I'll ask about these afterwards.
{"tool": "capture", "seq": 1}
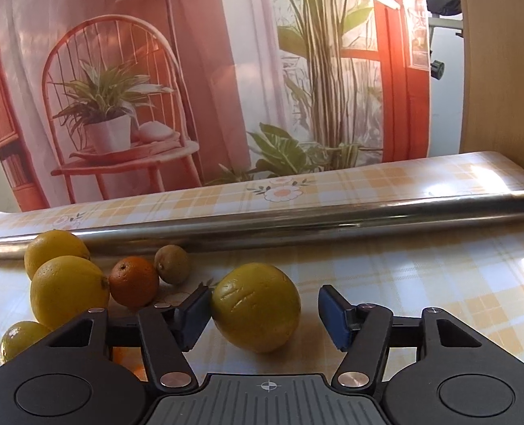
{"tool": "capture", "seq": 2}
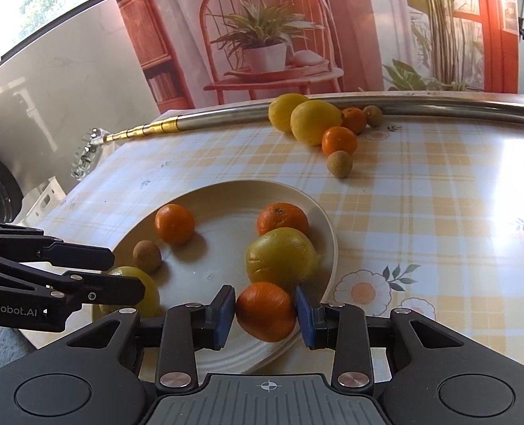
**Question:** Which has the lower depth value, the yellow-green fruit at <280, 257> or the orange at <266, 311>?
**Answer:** the orange

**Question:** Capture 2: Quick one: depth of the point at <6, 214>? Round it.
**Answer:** 105 centimetres

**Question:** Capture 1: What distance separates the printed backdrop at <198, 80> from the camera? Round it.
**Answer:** 57 centimetres

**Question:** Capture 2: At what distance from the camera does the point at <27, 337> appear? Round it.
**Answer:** 24 centimetres

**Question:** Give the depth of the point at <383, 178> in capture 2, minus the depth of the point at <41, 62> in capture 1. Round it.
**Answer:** -26 centimetres

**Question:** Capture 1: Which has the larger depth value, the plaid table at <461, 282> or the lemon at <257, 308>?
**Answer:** the plaid table

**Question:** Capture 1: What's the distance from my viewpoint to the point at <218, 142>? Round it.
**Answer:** 64 centimetres

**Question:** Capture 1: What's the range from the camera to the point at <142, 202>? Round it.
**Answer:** 35 centimetres

